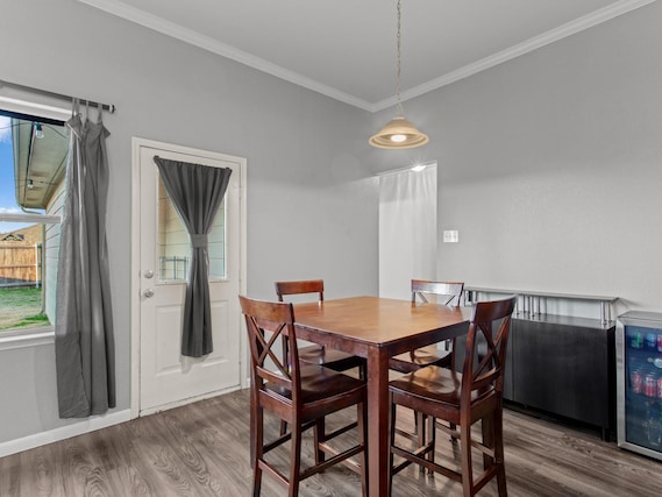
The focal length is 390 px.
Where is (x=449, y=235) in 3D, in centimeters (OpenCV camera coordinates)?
(121, -13, 387)

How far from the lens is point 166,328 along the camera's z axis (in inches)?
124

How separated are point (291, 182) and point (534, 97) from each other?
2350 mm

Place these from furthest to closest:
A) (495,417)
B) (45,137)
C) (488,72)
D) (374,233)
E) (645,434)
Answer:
(374,233)
(488,72)
(45,137)
(645,434)
(495,417)

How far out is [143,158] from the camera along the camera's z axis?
302 centimetres

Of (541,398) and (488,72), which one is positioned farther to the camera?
(488,72)

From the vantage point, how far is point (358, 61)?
363 cm

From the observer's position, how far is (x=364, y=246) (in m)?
4.71

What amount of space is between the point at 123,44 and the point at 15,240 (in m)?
1.59

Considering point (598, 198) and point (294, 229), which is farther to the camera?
point (294, 229)

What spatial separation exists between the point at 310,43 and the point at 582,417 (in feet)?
11.6

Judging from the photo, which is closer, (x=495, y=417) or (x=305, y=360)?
(x=495, y=417)

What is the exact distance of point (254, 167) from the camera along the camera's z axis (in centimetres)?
367

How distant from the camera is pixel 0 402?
244 cm

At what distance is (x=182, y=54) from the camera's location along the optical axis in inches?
126

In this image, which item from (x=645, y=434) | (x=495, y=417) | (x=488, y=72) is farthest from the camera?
(x=488, y=72)

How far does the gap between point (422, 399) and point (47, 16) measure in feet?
10.9

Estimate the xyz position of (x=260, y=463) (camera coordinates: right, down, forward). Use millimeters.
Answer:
(-341, 1036, 1866)

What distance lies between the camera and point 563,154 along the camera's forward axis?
306 centimetres

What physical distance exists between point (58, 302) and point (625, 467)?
363 cm

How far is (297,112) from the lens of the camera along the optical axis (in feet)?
13.2

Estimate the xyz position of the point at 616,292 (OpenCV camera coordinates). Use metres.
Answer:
(2.09, 0.32, 2.76)

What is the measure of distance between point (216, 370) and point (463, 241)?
2.59 metres
